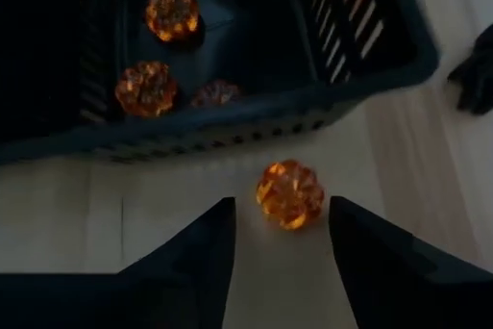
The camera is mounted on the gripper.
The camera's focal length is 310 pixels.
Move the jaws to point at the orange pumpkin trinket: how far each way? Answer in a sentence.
Go 0.2 centimetres to the right and 0.8 centimetres up.
